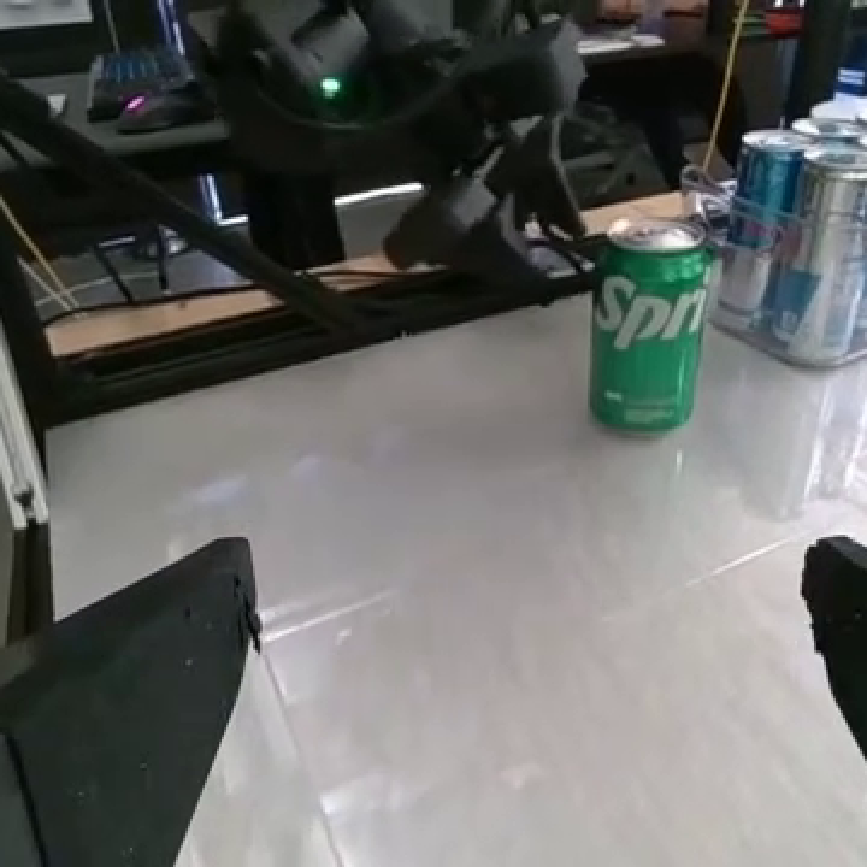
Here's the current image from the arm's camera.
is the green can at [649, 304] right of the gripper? yes
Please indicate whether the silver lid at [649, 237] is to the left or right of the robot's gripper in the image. right
